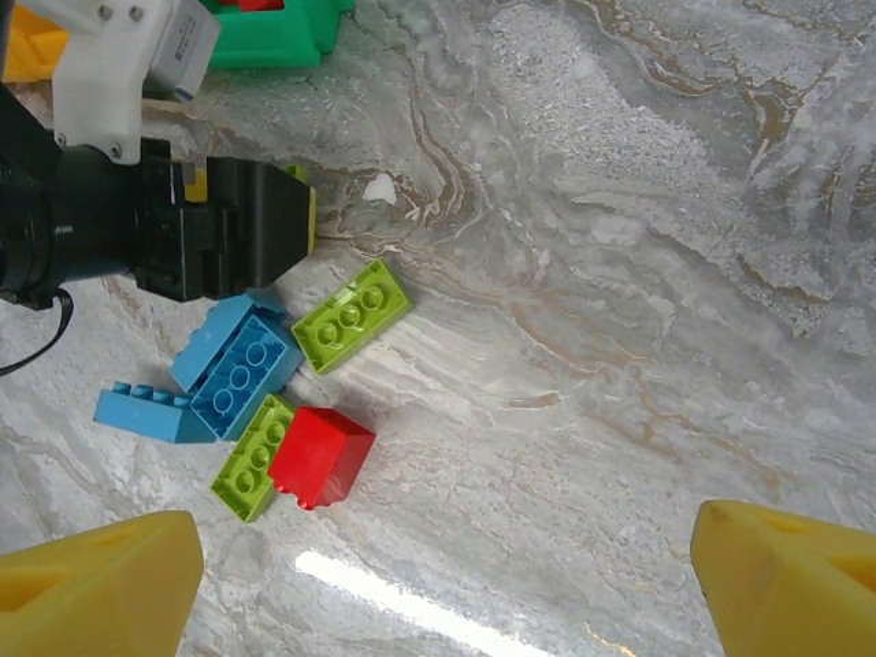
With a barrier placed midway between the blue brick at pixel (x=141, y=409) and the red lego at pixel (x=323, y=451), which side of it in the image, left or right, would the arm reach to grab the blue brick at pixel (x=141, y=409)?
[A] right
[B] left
[B]
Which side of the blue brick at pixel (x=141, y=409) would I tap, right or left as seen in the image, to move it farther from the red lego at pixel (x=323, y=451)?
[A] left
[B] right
[B]
